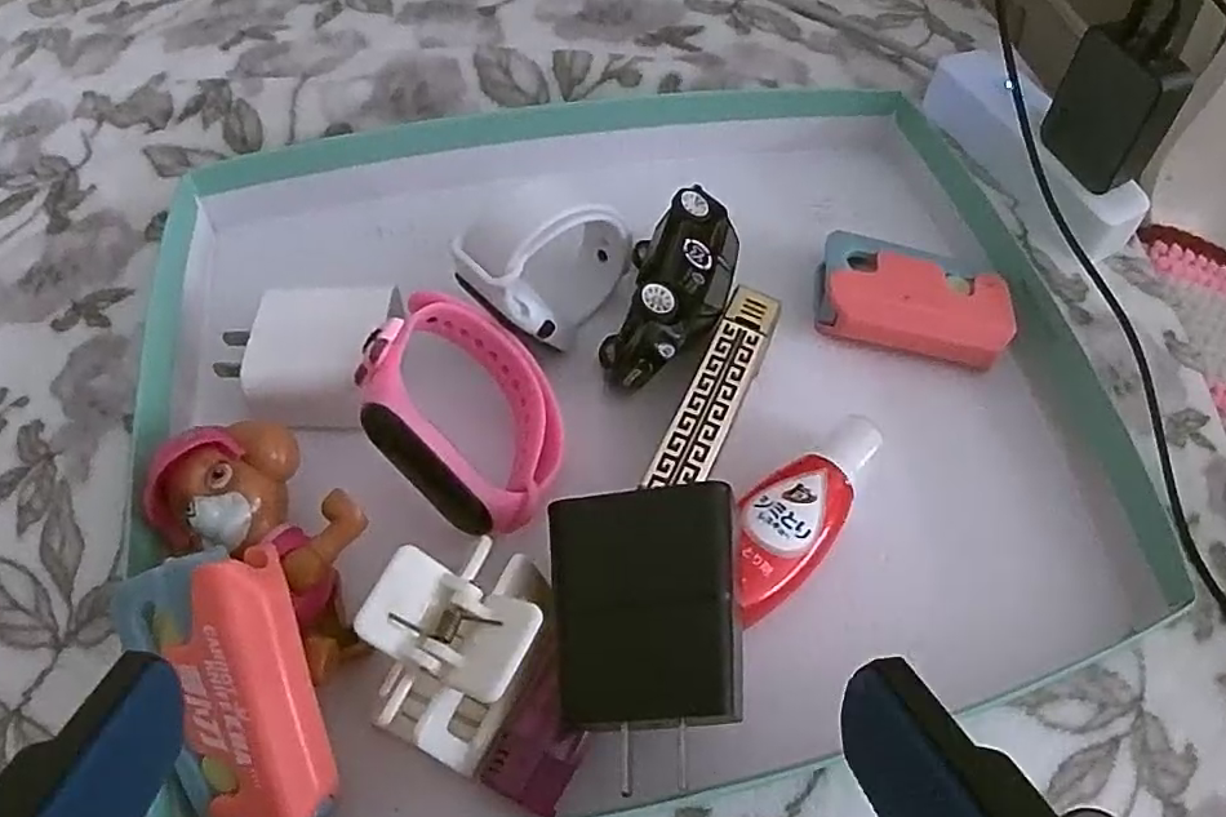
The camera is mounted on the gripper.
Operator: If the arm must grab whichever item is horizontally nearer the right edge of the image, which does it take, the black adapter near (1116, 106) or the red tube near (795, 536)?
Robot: the black adapter
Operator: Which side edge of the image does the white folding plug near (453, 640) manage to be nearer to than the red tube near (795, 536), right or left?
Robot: left
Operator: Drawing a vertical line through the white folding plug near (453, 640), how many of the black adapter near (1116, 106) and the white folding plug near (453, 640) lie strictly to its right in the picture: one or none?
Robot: one
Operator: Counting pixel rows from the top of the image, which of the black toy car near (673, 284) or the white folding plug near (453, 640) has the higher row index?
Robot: the white folding plug
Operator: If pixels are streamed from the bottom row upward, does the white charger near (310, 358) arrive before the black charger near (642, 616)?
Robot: no
